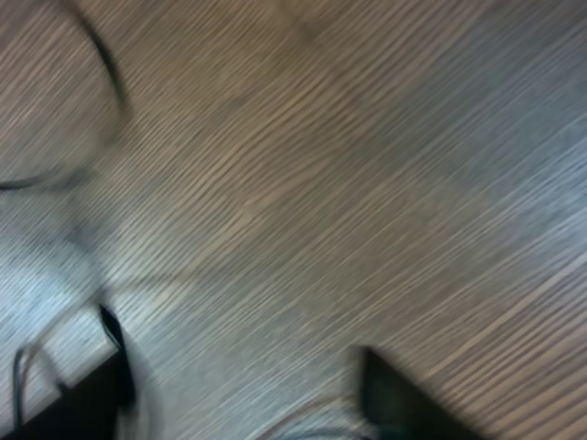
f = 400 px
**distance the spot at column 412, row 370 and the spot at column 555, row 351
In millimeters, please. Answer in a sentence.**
The distance separating the spot at column 412, row 370 and the spot at column 555, row 351 is roughly 73 mm.

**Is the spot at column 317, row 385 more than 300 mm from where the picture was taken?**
No.

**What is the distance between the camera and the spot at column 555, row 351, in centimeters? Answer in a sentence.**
The distance between the lens and the spot at column 555, row 351 is 22 cm.

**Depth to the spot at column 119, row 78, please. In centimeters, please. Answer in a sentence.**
The distance from the camera to the spot at column 119, row 78 is 18 cm.

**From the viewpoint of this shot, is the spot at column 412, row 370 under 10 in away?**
Yes.

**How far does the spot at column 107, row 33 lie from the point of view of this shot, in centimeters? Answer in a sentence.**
The spot at column 107, row 33 has a depth from the camera of 18 cm.

